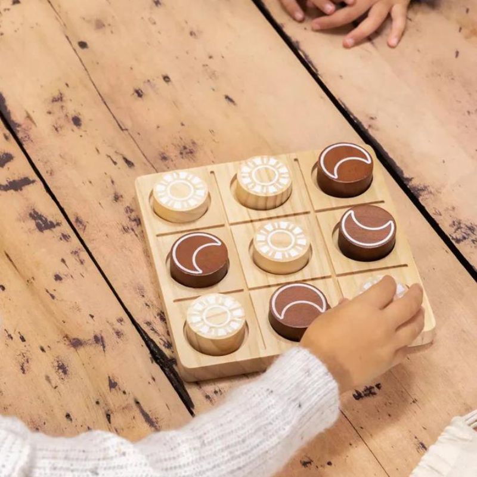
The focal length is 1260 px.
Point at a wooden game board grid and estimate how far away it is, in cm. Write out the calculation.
Pixel: (257, 279)
Endpoints: (160, 288), (398, 224)
Size in pixels = √((398 − 160)² + (288 − 224)²) = 246 px
Physical size ≈ 19.1 cm
Depth = focal length × physical size / size in pixels = 1260 × 19.1 / 246 = 97.8 cm
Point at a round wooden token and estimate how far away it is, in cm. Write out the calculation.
Pixel: (215, 324)
Endpoints: (213, 293), (218, 355)
Size in pixels = √((218 − 213)² + (355 − 293)²) = 62 px
Physical size ≈ 4.6 cm
Depth = focal length × physical size / size in pixels = 1260 × 4.6 / 62 = 93.5 cm
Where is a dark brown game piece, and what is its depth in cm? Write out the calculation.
Pixel: (198, 260)
Endpoints: (170, 263), (228, 256)
Size in pixels = √((228 − 170)² + (263 − 256)²) = 58 px
Physical size ≈ 4.4 cm
Depth = focal length × physical size / size in pixels = 1260 × 4.4 / 58 = 95.6 cm
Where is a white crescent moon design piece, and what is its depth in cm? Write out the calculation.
Pixel: (366, 233)
Endpoints: (338, 244), (395, 222)
Size in pixels = √((395 − 338)² + (244 − 222)²) = 61 px
Physical size ≈ 4.7 cm
Depth = focal length × physical size / size in pixels = 1260 × 4.7 / 61 = 97.1 cm
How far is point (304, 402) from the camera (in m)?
0.866
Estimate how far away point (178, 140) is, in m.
1.061
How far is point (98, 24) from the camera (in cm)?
113.4
